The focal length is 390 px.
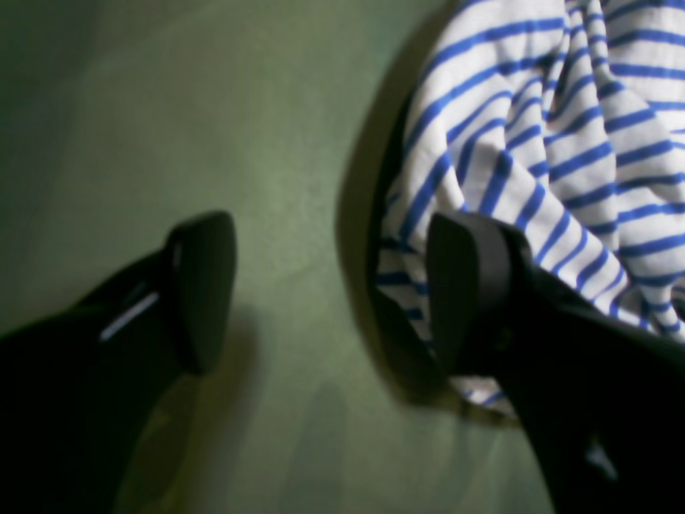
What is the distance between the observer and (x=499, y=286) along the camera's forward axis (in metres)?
0.079

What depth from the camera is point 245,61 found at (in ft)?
0.566

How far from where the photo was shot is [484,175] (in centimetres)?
17.3

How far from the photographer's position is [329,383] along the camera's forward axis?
16.8cm

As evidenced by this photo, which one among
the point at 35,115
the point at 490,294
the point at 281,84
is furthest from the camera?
the point at 281,84

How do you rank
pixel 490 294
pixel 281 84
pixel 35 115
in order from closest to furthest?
1. pixel 490 294
2. pixel 35 115
3. pixel 281 84

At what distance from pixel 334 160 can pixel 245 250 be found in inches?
2.36

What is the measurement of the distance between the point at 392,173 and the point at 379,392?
10.5 cm

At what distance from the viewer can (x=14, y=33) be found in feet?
0.460

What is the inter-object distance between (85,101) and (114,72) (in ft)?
0.054

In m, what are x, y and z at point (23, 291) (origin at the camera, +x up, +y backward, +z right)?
(-0.012, -0.131, -0.111)

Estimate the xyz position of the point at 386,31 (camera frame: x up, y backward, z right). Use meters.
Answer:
(0.118, -0.203, 0.023)

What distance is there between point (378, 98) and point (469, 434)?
0.568 ft

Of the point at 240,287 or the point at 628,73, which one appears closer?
the point at 240,287

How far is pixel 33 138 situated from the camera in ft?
0.453

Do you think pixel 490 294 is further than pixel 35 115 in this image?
No

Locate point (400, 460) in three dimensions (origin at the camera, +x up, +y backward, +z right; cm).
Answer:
(-9.3, -17.6, 2.7)

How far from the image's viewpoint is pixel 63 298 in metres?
0.135

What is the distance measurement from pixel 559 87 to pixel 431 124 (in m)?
0.096

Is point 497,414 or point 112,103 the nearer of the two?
point 112,103

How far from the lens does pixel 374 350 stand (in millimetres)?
177

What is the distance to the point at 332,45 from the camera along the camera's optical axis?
190 millimetres

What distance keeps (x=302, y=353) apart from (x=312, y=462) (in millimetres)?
45
